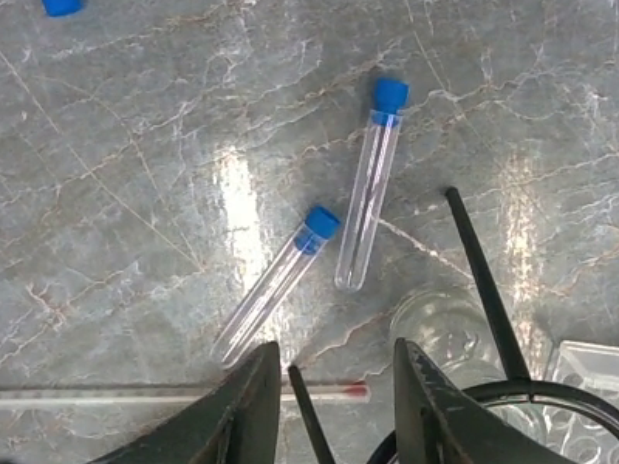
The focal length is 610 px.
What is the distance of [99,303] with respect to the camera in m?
0.269

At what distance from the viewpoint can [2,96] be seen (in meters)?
0.250

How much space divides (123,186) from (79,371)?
0.294ft

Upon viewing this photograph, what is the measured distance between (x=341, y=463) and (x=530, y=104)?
18.4 cm

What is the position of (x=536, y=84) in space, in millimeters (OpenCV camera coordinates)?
(91, -59, 242)

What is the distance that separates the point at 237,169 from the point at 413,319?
0.100 meters

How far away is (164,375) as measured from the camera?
0.907 feet

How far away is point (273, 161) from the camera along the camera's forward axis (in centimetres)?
25.3

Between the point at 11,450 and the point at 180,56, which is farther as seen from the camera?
the point at 11,450

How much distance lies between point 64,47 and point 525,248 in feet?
0.669

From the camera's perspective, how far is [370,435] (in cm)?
28.1

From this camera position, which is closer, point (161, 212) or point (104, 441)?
point (161, 212)

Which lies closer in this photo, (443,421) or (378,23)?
(443,421)

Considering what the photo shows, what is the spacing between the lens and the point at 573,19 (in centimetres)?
23.6

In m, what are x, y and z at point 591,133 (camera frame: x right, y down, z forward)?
(0.116, -0.040, 0.246)

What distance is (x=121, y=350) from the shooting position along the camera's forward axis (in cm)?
27.4

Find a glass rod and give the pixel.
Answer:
(133, 396)

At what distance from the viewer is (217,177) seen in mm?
255
